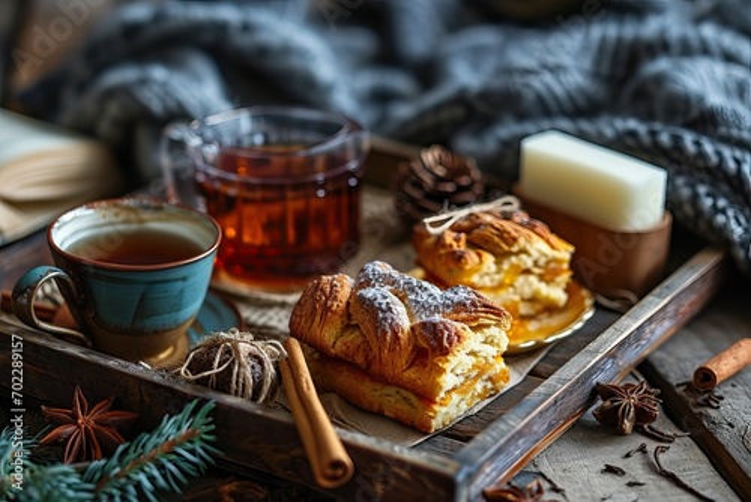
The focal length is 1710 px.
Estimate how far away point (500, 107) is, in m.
1.068
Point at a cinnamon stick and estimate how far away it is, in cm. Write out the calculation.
Location: (313, 421)
Edges: (284, 341), (338, 486)
Apparent span = √((338 − 284)² + (486 − 341)²) = 155 px
Physical span ≈ 6.9 cm
Depth = focal length × physical span / apparent span = 1710 × 6.9 / 155 = 76.1 cm
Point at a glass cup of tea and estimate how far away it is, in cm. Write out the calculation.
Location: (272, 191)
Edges: (168, 125), (358, 247)
Apparent span = √((358 − 168)² + (247 − 125)²) = 226 px
Physical span ≈ 12.8 cm
Depth = focal length × physical span / apparent span = 1710 × 12.8 / 226 = 96.8 cm
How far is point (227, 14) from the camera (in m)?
1.128
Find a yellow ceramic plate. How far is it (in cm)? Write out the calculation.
Location: (545, 320)
Edges: (409, 274), (586, 320)
Apparent span = √((586 − 409)² + (320 − 274)²) = 183 px
Physical span ≈ 9.7 cm
Depth = focal length × physical span / apparent span = 1710 × 9.7 / 183 = 90.6 cm
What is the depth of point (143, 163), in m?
1.100
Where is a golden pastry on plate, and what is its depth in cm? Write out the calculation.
Location: (403, 344)
Edges: (292, 314), (508, 371)
Apparent span = √((508 − 292)² + (371 − 314)²) = 223 px
Physical span ≈ 10.8 cm
Depth = focal length × physical span / apparent span = 1710 × 10.8 / 223 = 82.8 cm
